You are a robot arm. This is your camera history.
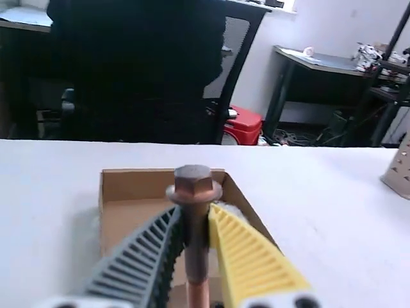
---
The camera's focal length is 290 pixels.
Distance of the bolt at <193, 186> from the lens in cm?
11.3 cm

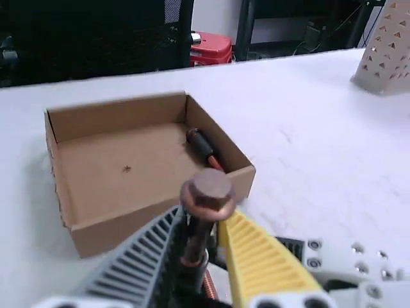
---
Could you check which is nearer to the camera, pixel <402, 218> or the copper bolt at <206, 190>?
the copper bolt at <206, 190>

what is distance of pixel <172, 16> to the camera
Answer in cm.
78.5 cm

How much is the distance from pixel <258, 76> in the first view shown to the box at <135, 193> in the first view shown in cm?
200.5 cm

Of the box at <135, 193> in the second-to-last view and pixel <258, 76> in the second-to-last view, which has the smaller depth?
the box at <135, 193> in the second-to-last view

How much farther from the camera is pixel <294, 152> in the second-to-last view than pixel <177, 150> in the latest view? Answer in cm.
27.6 cm

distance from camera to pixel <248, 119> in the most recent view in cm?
36.3 cm

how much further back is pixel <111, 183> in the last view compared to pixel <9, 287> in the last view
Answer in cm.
7.6 cm

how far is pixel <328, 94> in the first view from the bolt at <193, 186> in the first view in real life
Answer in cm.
234.5 cm

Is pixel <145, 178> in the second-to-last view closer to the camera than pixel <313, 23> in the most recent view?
yes

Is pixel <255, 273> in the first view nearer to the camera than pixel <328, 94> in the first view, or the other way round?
pixel <255, 273> in the first view

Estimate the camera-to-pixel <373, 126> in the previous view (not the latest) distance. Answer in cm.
201.0 cm

